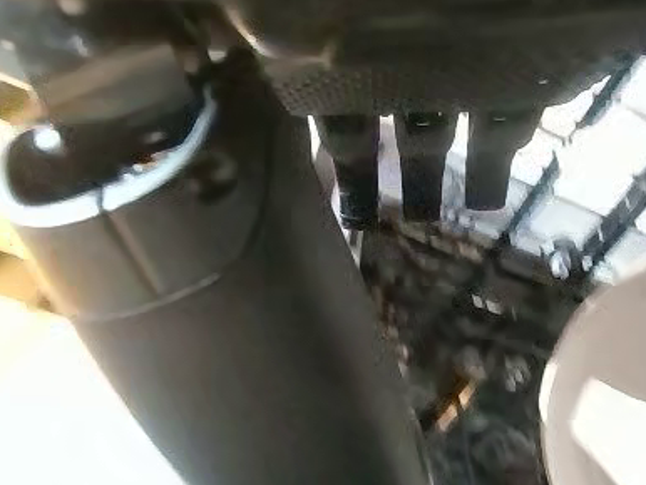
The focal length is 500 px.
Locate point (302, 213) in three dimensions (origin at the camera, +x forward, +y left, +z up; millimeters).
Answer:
(69, 3, 4)

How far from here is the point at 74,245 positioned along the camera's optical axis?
65 millimetres

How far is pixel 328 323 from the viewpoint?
7.5cm

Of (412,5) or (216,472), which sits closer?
(412,5)

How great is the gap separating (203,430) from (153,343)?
0.017m

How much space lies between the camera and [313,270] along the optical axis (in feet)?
0.234

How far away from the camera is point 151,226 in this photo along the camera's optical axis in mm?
60

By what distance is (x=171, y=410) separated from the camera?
76 mm

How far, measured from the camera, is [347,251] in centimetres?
7.8

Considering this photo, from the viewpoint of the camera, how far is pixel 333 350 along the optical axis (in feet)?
0.249

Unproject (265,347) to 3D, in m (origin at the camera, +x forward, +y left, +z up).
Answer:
(0.069, 0.008, -0.014)

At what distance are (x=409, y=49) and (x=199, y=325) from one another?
0.140 ft

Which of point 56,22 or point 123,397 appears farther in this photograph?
point 123,397

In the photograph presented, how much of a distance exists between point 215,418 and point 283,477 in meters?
0.017

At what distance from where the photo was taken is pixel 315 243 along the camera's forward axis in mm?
71

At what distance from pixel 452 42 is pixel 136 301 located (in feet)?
0.164

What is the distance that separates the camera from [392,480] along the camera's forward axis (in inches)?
3.58

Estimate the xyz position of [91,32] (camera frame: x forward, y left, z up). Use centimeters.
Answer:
(5.6, 2.3, 2.1)

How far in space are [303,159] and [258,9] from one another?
0.061ft

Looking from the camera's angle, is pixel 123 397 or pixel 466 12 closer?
pixel 466 12
